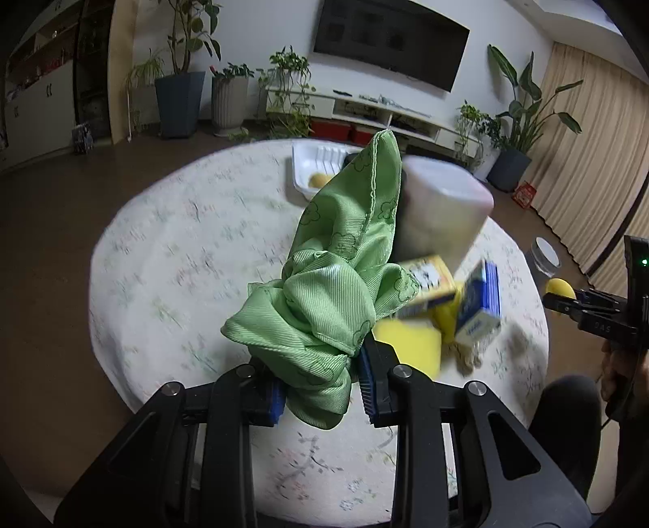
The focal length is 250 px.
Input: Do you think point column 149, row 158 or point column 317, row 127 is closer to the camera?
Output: point column 149, row 158
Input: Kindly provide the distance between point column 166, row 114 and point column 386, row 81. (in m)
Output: 1.85 metres
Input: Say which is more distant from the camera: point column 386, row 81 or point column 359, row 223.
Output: point column 386, row 81
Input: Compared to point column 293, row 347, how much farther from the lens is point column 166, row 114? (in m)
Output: 1.32 metres
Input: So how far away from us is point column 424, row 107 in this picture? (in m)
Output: 1.93 metres
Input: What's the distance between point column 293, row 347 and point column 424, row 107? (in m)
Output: 2.57 metres
